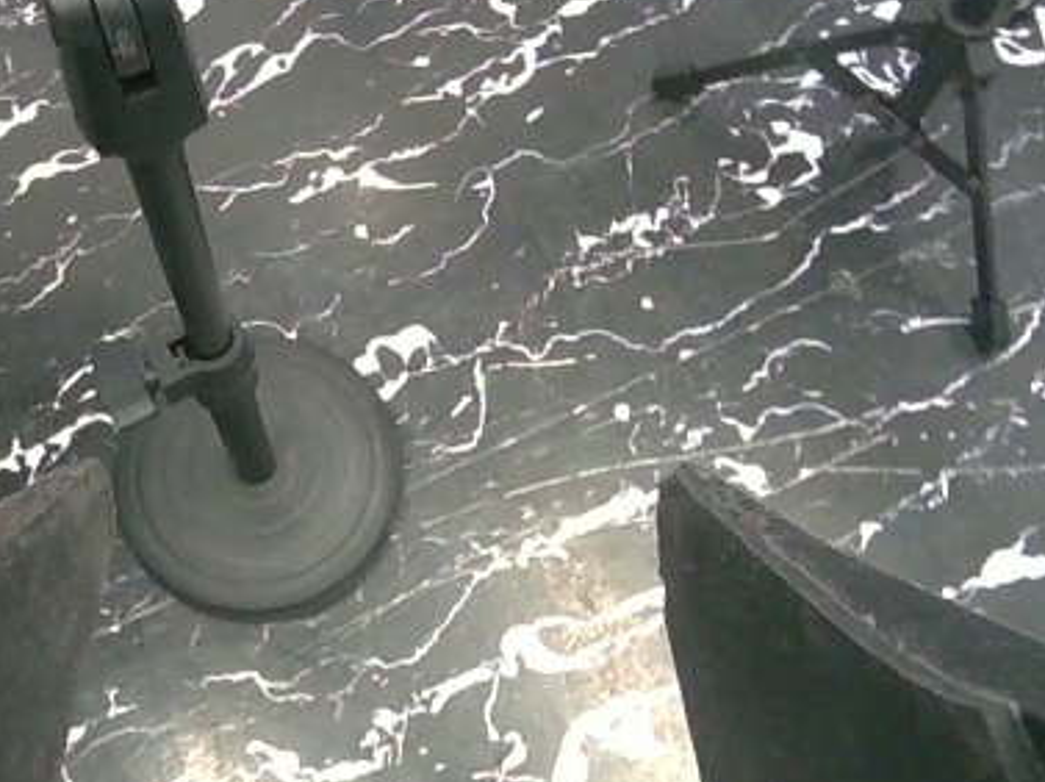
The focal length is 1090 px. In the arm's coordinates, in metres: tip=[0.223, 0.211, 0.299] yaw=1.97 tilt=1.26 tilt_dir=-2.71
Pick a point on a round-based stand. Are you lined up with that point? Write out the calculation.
Round-based stand: pixel (286, 544)
Going straight down, the gripper lands at: (449, 686)
Error right in the picture ~ -0.064 m
Error up in the picture ~ 0.055 m
Picture right, in the arm's axes = (cos(yaw), sin(yaw)) = (cos(1.97), sin(1.97)) = (-0.389, 0.921)
Picture up, in the arm's axes = (-sin(yaw), cos(yaw)) = (-0.921, -0.389)
Move = error right * picture right + error up * picture up = -0.064 * (-0.389, 0.921) + 0.055 * (-0.921, -0.389) = (-0.026, -0.080) m
Goal = tip + move = (0.223, 0.211) + (-0.026, -0.080) = (0.197, 0.131) m
Length of the move = sqrt((-0.026)**2 + (-0.080)**2) = 0.084 m
Lined up (within 0.02 m)? 0.084 >= 0.02, so no
